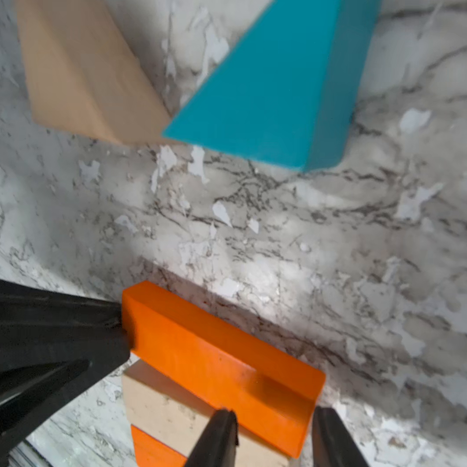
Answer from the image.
* **the tan block at x=165, y=411 left/right of gripper:** Left
* **jaw alignment to the small orange bar at x=235, y=372:** 0.011 m to the left, then 0.008 m up
* **the teal triangle vert. offset from the gripper axis, wrist cam:** 0.086 m up
* **the tan block at x=165, y=411 distance along gripper axis:** 0.028 m
* **the small orange bar at x=235, y=372 along-axis offset from the jaw tips:** 0.014 m
